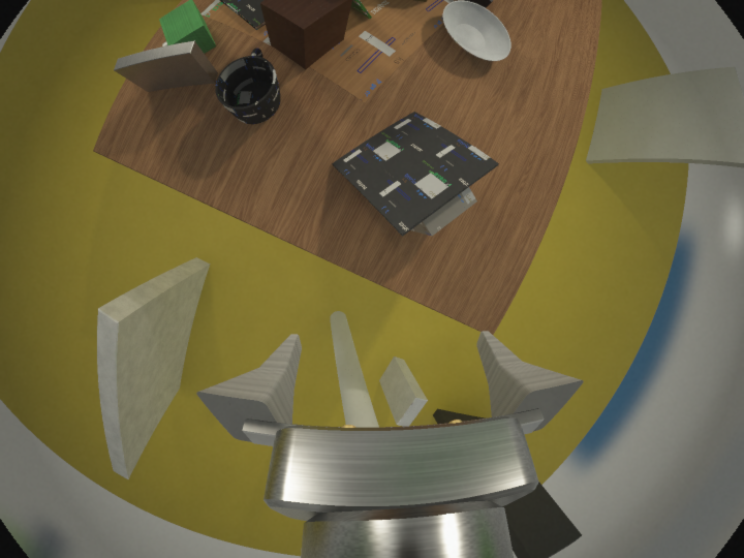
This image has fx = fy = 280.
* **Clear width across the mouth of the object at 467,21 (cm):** 14.4 centimeters
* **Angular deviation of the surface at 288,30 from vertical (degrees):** 0°
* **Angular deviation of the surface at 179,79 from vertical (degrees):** 0°
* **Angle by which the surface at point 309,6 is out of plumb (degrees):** 90°
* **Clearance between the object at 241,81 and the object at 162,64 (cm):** 4.6 centimeters
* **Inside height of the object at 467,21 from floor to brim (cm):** 3.4 centimeters
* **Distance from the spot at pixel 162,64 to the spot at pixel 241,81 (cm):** 13.0 centimeters
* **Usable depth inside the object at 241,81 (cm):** 7.7 centimeters
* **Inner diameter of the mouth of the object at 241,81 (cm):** 7.8 centimeters
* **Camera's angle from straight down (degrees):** 18°
